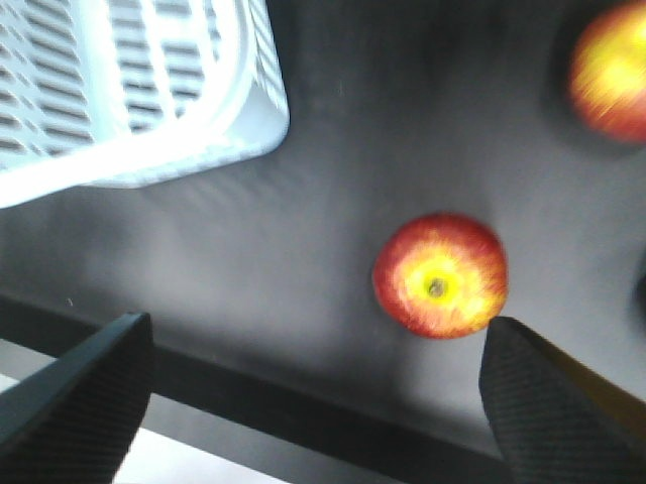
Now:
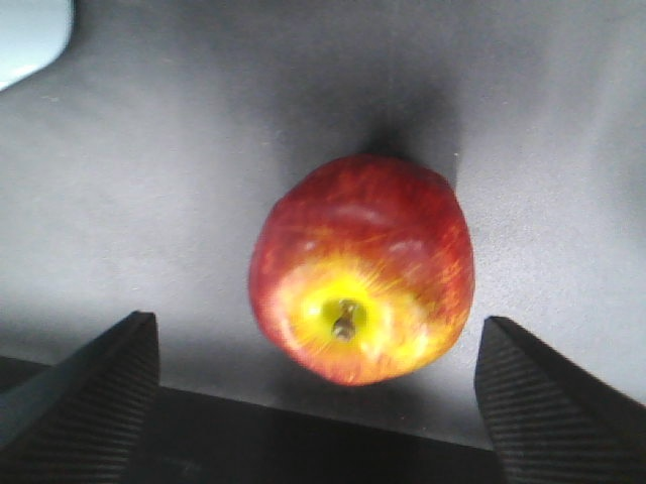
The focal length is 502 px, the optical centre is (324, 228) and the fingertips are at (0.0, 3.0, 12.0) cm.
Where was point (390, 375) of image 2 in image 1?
[457, 326]
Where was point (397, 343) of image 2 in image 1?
[465, 300]
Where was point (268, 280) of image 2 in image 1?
[395, 259]
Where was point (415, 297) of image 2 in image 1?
[478, 275]
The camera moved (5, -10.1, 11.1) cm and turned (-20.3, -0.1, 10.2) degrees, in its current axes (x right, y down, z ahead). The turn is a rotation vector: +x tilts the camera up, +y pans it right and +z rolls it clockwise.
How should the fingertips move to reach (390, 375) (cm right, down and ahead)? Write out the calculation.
Match in image 1: (457, 326)
Lens distortion: small
Without the rotation = (457, 326) rotated by (20.3, 0.1, -10.2) degrees = (458, 122)
Parallax in y = 122 − 375 = -253 px
Pixels from centre = 122 − 228 = -106 px
Depth = (focal length × move down − pixels from centre × move ahead) ÷ parallax = (502 × (-10.1) − (-106) × 11.1) ÷ (-253) = (-5070.2 − (-1176.6)) ÷ (-253) = -3893.6 ÷ (-253) = 15.4 cm
Right of the camera = (x − centre x) × depth ÷ focal length = (390 − 324) × 15.4 ÷ 502 = 2.0 cm
Down from the camera = (y − centre y) × depth ÷ focal length = (375 − 228) × 15.4 ÷ 502 = 4.5 cm
Offset = (right, down, depth) − fingertips = (2.0, 4.5, 15.4) − (0.0, 3.0, 12.0) = (2.0, 1.5, 3.4) cm
Would the fingertips close on that exact spot? no
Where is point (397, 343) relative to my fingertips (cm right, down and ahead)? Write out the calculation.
Match in image 1: (465, 300)
Lens distortion: small
Without the rotation = (465, 300) rotated by (20.3, 0.1, -10.2) degrees = (464, 94)
Parallax in y = 94 − 343 = -249 px
Pixels from centre = 94 − 228 = -134 px
Depth = (focal length × move down − pixels from centre × move ahead) ÷ parallax = (502 × (-10.1) − (-134) × 11.1) ÷ (-249) = (-5070.2 − (-1487.4)) ÷ (-249) = -3582.8 ÷ (-249) = 14.4 cm
Right of the camera = (x − centre x) × depth ÷ focal length = (397 − 324) × 14.4 ÷ 502 = 2.1 cm
Down from the camera = (y − centre y) × depth ÷ focal length = (343 − 228) × 14.4 ÷ 502 = 3.3 cm
Offset = (right, down, depth) − fingertips = (2.1, 3.3, 14.4) − (0.0, 3.0, 12.0) = (2.1, 0.3, 2.4) cm
Would the fingertips close on that exact spot? no
